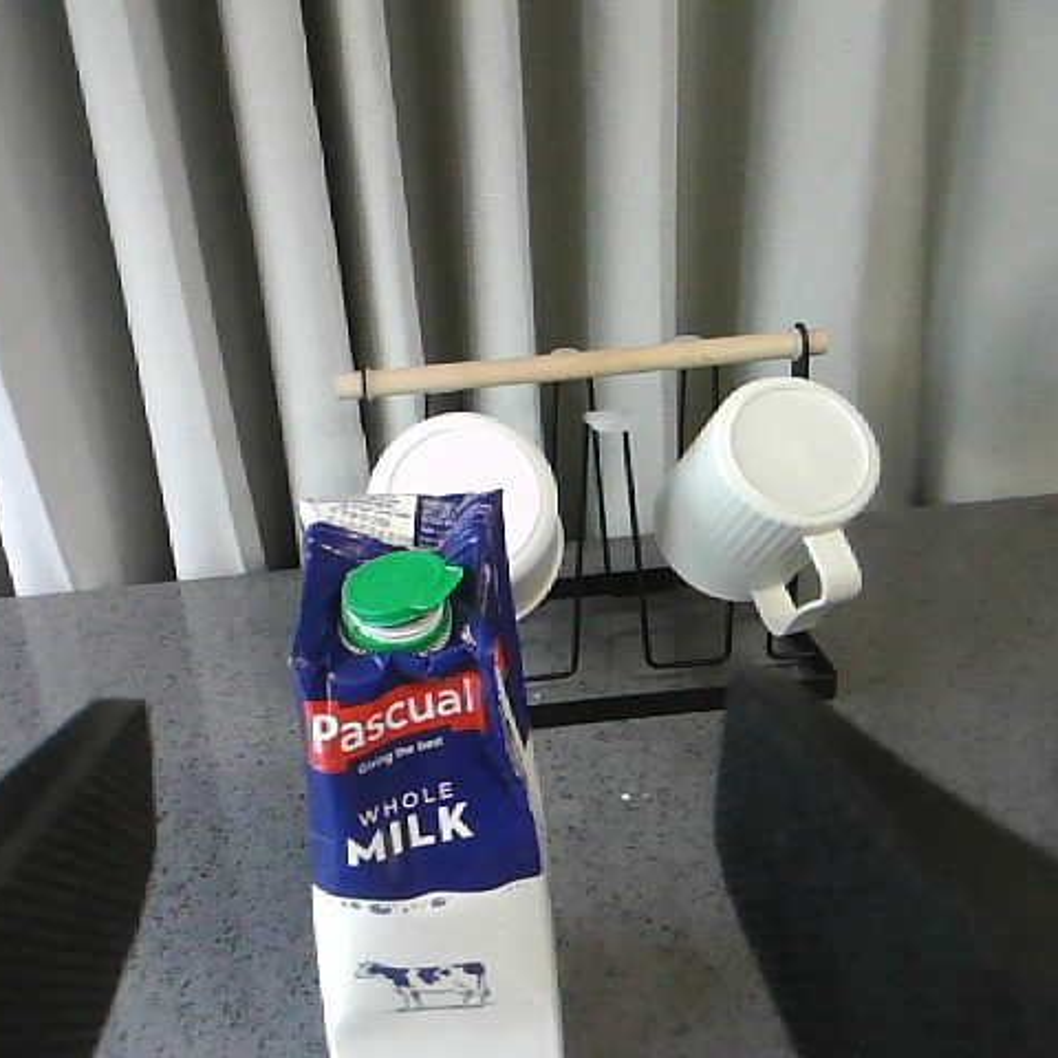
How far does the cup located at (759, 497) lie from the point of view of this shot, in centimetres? ~46.4 centimetres
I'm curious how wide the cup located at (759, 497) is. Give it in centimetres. ~7.8 centimetres
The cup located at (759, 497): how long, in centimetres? ~11.4 centimetres
